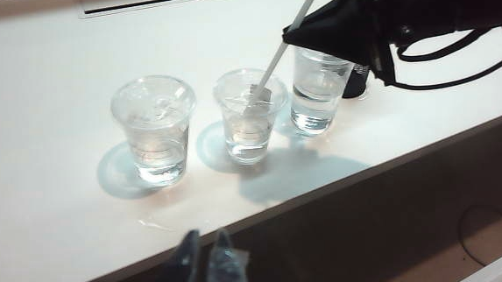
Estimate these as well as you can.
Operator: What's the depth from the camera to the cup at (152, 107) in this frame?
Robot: It's about 45.6 cm away.
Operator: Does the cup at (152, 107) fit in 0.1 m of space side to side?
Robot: yes
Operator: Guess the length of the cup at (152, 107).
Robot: Looks like 13.7 cm.
